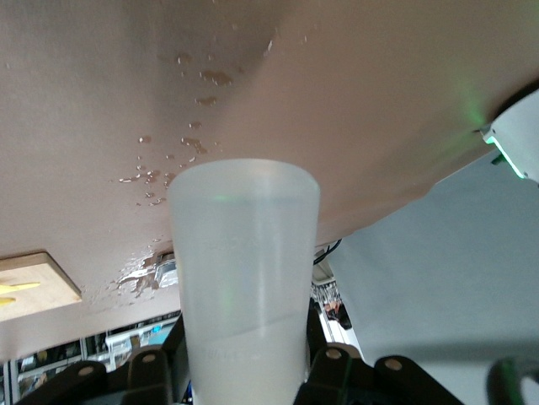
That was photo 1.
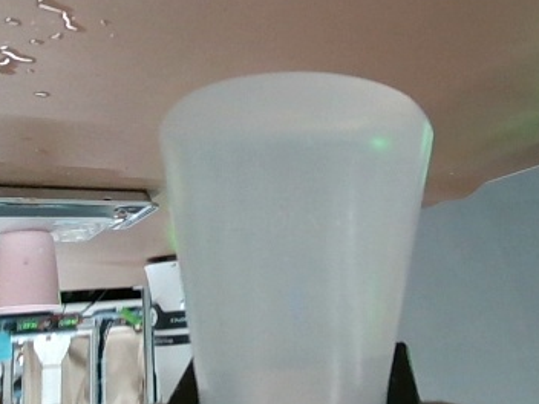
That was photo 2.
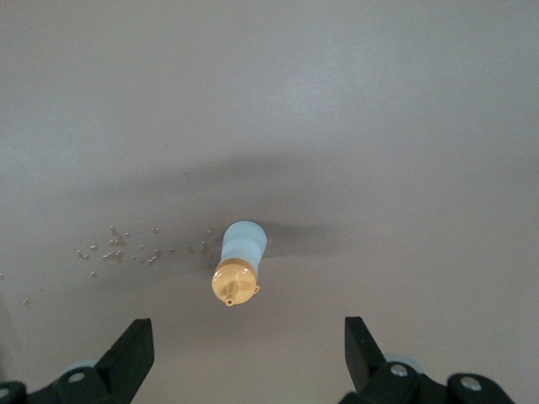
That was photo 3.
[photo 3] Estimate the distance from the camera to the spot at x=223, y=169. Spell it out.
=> five hundred twenty millimetres
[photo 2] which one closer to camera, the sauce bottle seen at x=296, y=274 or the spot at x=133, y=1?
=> the sauce bottle seen at x=296, y=274
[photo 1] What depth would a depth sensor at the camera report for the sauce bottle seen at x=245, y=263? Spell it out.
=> one hundred twenty-five millimetres
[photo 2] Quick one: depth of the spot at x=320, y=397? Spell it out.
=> one hundred thirty millimetres
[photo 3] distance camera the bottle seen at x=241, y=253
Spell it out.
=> four hundred twenty-six millimetres
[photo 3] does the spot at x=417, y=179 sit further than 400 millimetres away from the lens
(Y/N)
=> Y
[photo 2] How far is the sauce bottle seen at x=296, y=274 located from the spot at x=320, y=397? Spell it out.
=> twenty-seven millimetres
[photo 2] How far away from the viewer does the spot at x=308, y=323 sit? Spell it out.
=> one hundred thirty-one millimetres
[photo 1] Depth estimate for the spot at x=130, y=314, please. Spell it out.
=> one thousand three hundred three millimetres
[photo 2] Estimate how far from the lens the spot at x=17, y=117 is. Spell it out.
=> four hundred seventy-seven millimetres
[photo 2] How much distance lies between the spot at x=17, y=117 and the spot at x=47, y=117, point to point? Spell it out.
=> twenty-two millimetres
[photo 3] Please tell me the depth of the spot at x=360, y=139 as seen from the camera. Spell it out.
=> five hundred seven millimetres
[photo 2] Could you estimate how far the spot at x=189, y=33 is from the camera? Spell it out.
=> three hundred fifty-eight millimetres
